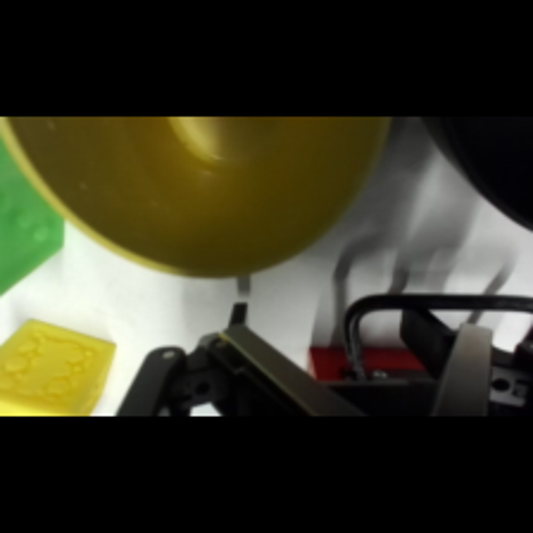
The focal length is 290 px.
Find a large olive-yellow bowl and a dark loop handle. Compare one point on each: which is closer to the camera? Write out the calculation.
Large olive-yellow bowl: pixel (203, 191), depth ≈ 11.5 cm
Dark loop handle: pixel (398, 308), depth ≈ 13.6 cm
Comparison: 11.5 < 13.6
Closer: large olive-yellow bowl
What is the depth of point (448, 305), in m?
0.135
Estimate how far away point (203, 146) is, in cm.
13.3
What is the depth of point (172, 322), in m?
0.189
